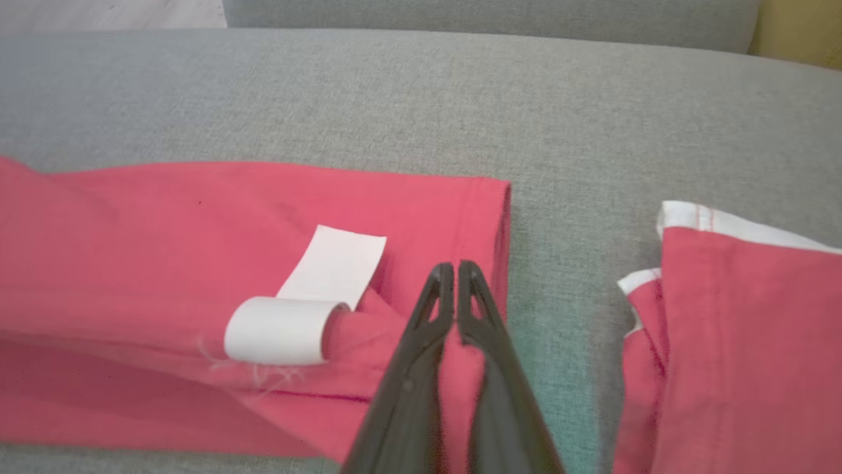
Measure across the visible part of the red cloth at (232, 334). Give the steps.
Real size ≈ 12.1 cm
Opposite edges: (225, 451), (243, 162)
Apparent size = sqrt((243 - 225)^2 + (451 - 162)^2) = 290 px
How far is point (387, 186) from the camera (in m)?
0.159
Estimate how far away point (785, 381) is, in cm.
10.7
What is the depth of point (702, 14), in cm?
31.1
